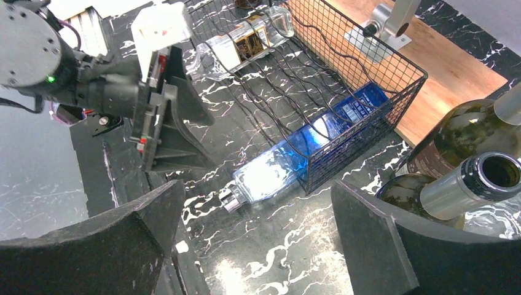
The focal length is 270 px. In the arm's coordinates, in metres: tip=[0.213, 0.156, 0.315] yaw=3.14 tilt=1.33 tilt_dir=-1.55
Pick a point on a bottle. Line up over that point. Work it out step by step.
Bottle: at (481, 184)
Going straight down, the gripper lands at: (279, 246)
Error right in the picture ~ 0.126 m
Error up in the picture ~ -0.002 m
Picture right, in the arm's axes = (cos(yaw), sin(yaw)) = (cos(3.14), sin(3.14)) = (-1.000, 0.002)
Picture up, in the arm's axes = (-sin(yaw), cos(yaw)) = (-0.002, -1.000)
Move = error right * picture right + error up * picture up = 0.126 * (-1.000, 0.002) + (-0.002) * (-0.002, -1.000) = (-0.126, 0.002) m
New position = tip + move = (0.213, 0.156) + (-0.126, 0.002) = (0.087, 0.158) m
Distance to move = sqrt((-0.126)**2 + 0.002**2) = 0.126 m
Lined up before the move (within 0.02 m)? 0.126 >= 0.02, so no
